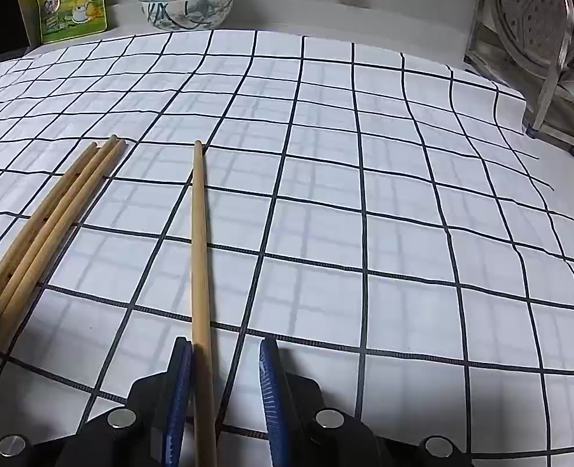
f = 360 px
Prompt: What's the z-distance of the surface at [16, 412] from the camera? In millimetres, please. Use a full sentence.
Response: Relative to the camera, the surface at [16, 412] sits at a depth of 95 millimetres.

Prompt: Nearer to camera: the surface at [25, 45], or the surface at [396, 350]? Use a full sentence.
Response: Between the surface at [25, 45] and the surface at [396, 350], the one more in the foreground is the surface at [396, 350].

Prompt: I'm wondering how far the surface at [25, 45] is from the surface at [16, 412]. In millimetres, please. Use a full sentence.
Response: distance from the surface at [16, 412] to the surface at [25, 45] is roughly 592 millimetres

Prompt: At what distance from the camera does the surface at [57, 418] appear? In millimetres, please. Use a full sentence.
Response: From where the picture was taken, the surface at [57, 418] is about 98 millimetres away.

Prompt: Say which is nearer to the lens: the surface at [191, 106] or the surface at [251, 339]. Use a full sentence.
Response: Between the surface at [191, 106] and the surface at [251, 339], the one that comes first in depth is the surface at [251, 339].

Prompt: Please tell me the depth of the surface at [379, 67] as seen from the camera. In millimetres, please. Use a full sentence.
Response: Judging by eye, the surface at [379, 67] is 308 millimetres from the camera.

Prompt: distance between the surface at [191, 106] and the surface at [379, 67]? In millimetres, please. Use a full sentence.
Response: The vector from the surface at [191, 106] to the surface at [379, 67] has a length of 180 millimetres.

